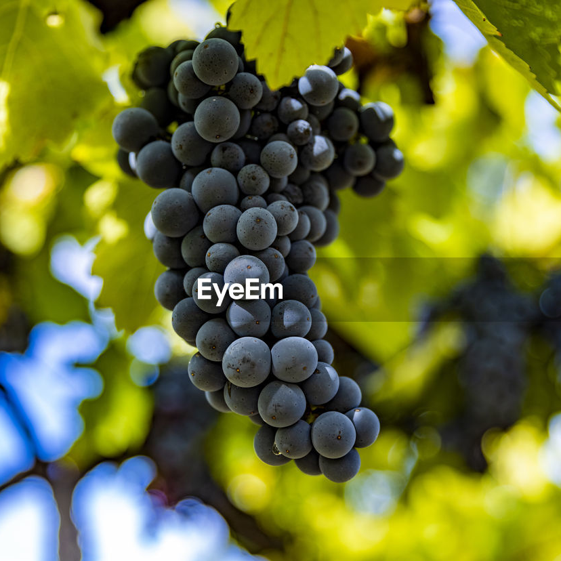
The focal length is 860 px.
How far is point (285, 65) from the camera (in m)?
0.308
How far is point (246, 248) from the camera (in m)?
0.305
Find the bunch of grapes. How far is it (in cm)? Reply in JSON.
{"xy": [258, 232], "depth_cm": 29.9}
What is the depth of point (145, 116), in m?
0.342
